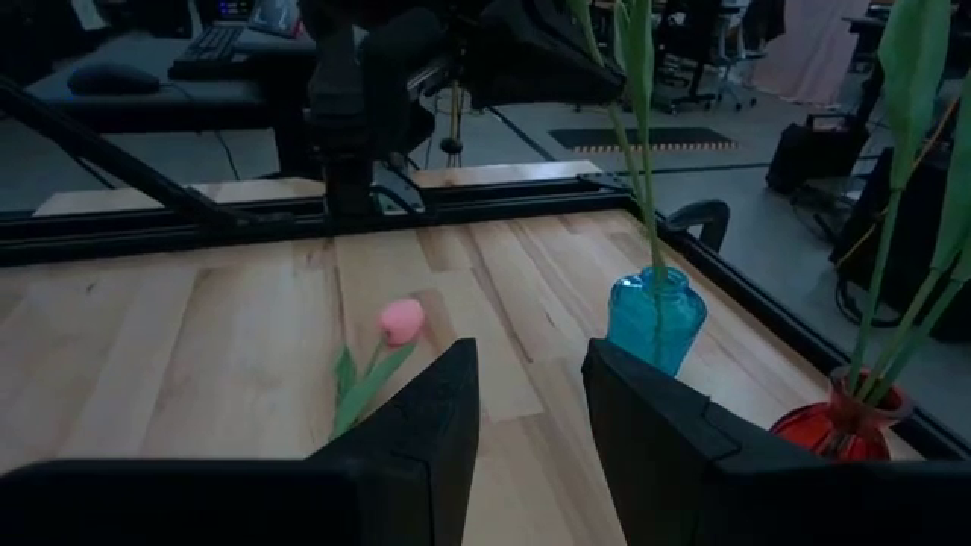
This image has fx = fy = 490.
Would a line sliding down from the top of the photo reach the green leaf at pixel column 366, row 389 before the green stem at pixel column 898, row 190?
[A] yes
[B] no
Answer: [B]
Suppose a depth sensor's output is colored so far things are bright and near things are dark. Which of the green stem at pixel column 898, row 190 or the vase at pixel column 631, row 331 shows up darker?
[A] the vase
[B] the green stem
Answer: [B]
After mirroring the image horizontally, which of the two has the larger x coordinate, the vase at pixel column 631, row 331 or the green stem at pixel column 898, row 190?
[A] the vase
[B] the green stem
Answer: [A]
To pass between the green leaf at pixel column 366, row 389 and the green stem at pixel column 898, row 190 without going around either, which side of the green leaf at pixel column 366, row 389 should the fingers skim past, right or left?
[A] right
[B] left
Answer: [A]
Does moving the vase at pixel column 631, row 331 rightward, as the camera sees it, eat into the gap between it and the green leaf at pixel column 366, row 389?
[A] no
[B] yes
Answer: [A]
